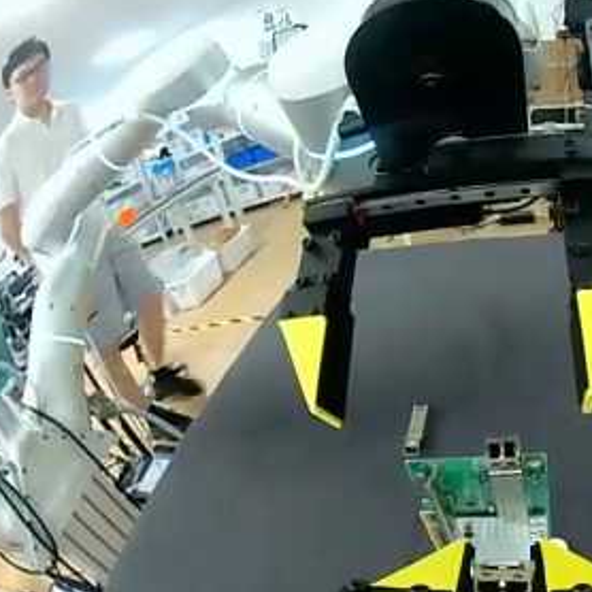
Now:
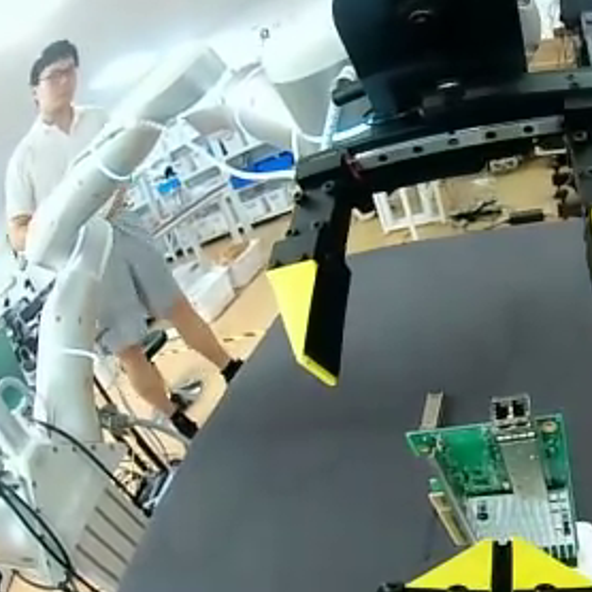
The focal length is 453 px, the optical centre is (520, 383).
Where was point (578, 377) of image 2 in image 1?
[560, 397]
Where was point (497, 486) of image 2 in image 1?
[482, 509]
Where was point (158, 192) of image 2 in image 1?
[152, 172]
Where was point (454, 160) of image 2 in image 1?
[455, 212]
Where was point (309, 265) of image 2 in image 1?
[320, 319]
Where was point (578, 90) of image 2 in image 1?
[575, 159]
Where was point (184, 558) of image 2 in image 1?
[176, 553]
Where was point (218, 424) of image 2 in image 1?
[210, 422]
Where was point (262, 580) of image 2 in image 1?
[254, 578]
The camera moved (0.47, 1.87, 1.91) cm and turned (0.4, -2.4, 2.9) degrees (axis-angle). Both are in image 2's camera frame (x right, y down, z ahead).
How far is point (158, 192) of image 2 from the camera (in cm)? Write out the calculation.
Match in image 1: (152, 172)
Lens distortion: too large to triangulate
Depth ≈ 237.3 cm
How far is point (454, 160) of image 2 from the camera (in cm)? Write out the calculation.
Match in image 1: (455, 212)
Lens distortion: too large to triangulate
Depth ≈ 17.2 cm
